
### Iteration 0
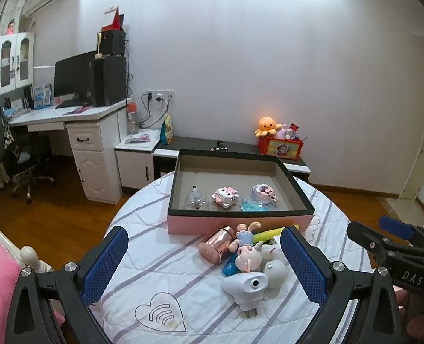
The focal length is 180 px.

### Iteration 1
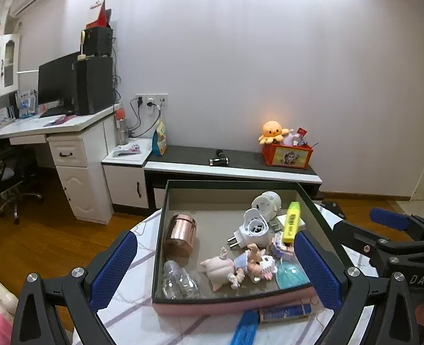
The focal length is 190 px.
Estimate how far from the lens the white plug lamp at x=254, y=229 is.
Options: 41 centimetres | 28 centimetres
28 centimetres

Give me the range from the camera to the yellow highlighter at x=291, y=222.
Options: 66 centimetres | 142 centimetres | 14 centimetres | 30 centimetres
30 centimetres

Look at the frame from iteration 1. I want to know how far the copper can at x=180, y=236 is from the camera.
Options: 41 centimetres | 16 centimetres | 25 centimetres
25 centimetres

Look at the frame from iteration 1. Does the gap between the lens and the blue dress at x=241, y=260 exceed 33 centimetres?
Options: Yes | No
No

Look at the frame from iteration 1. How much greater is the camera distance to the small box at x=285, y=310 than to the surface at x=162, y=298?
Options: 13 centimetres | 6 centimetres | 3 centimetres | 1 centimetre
3 centimetres

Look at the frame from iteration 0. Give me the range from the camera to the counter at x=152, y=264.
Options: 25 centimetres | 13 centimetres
25 centimetres

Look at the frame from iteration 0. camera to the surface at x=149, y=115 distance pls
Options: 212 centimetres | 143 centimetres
143 centimetres

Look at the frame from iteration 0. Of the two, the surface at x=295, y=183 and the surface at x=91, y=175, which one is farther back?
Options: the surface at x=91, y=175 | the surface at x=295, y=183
the surface at x=91, y=175

